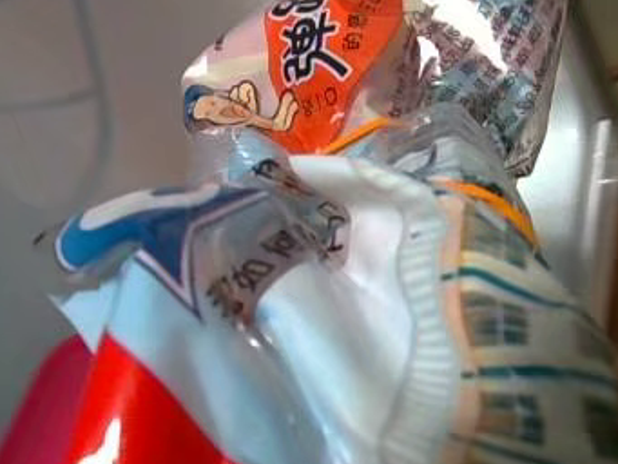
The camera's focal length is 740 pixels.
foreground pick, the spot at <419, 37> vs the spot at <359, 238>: The spot at <359, 238>.
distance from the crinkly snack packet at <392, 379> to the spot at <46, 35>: 10.4 inches.
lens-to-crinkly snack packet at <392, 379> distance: 2.3 inches.
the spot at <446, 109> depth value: 3.9 inches.
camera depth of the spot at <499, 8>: 4.3 inches.
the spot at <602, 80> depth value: 9.7 inches.
